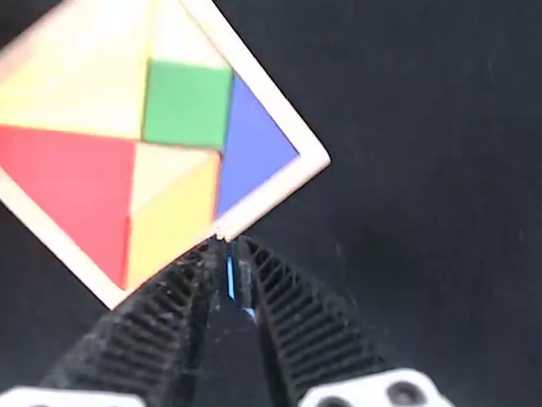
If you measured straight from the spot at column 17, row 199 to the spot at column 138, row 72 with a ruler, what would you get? Approx. 7.5cm.
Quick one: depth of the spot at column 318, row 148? Approx. 21.5cm.
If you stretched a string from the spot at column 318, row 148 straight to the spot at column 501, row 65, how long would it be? Approx. 10.0cm.
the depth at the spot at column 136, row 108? Approx. 19.7cm.
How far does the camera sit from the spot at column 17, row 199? Approx. 19.5cm.
